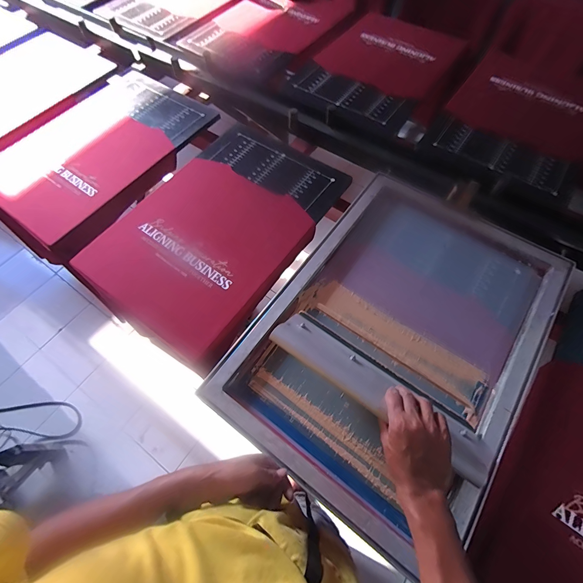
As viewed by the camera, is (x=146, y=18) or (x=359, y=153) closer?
(x=359, y=153)

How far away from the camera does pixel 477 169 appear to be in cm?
78.2

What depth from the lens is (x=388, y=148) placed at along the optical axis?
869mm

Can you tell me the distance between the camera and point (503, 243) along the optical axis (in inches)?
25.65

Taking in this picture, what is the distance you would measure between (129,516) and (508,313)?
724mm

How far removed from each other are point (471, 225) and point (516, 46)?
111.5 cm

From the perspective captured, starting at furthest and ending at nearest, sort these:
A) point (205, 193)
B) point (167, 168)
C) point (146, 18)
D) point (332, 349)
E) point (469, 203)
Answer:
1. point (146, 18)
2. point (167, 168)
3. point (205, 193)
4. point (469, 203)
5. point (332, 349)

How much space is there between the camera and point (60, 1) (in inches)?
45.82

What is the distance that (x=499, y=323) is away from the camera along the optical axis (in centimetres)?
59.9

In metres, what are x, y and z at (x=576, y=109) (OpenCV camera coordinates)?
(0.811, -0.518, 0.855)

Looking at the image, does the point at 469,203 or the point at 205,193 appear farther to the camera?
the point at 205,193

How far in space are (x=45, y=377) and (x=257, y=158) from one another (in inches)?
53.16

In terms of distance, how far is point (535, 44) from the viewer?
116.8 cm

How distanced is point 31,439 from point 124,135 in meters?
1.236

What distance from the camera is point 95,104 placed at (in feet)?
3.211

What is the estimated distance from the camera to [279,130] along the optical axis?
186.7cm

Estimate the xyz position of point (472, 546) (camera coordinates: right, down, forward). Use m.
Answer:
(0.262, 0.370, 0.436)

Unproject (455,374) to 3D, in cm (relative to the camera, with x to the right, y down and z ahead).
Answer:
(30.6, 15.5, 56.1)

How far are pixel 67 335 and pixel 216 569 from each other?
1.479 m

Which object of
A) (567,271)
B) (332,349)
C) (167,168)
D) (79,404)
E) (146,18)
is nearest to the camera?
(332,349)

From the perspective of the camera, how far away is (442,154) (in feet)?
2.677

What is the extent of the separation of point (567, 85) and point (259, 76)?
1.228m

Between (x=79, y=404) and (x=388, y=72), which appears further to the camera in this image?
(x=79, y=404)
